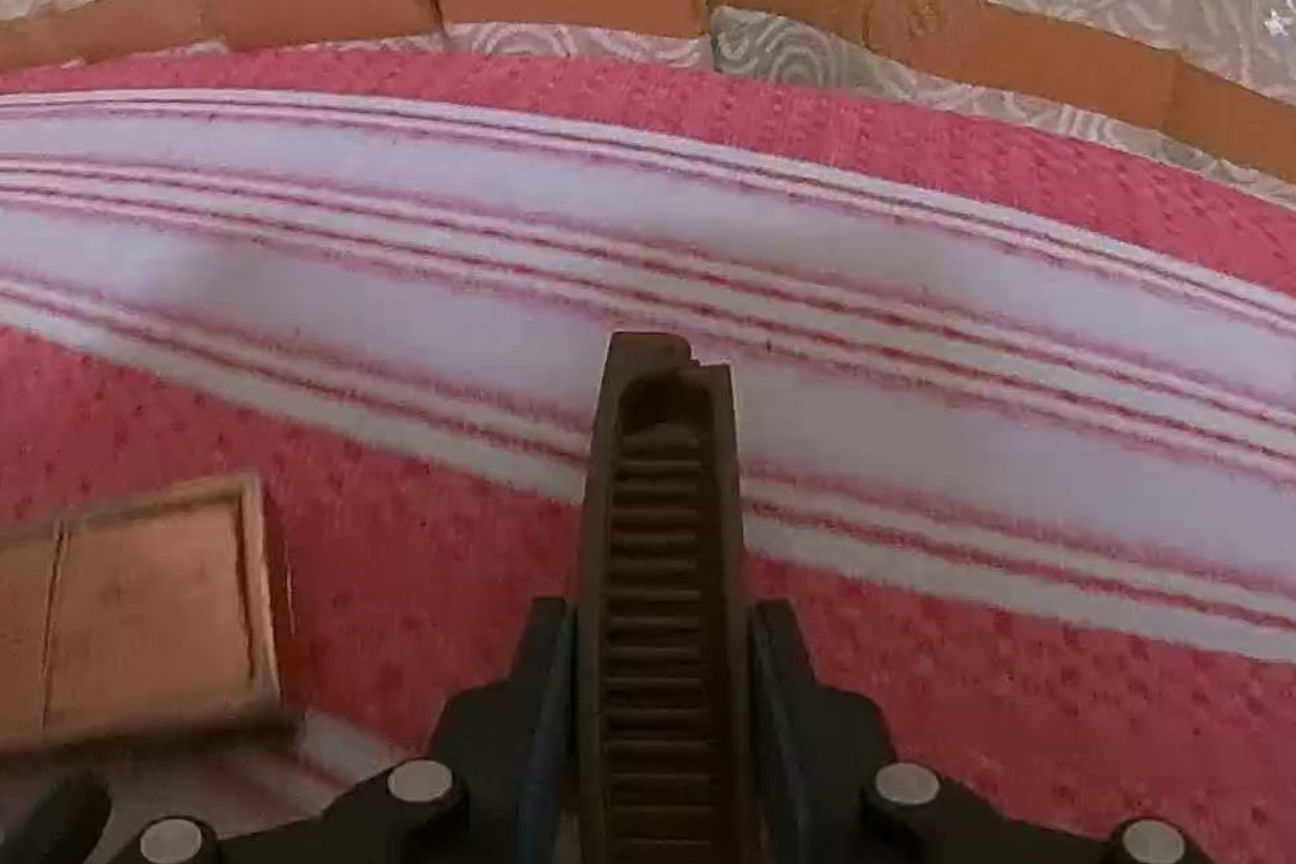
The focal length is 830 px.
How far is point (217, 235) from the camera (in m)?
0.197
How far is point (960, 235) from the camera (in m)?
0.198
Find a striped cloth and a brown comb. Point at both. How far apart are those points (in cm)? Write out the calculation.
Striped cloth: at (376, 293), depth ≈ 18.2 cm
Brown comb: at (666, 630), depth ≈ 11.5 cm
Offset in the image plane ≈ 8.7 cm
Depth offset = 18.2 - 11.5 = 6.7 cm
Total distance = √(offset in the image plane² + depth offset²) = √(8.7² + 6.7²) = 11.0 cm
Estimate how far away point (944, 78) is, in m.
0.237
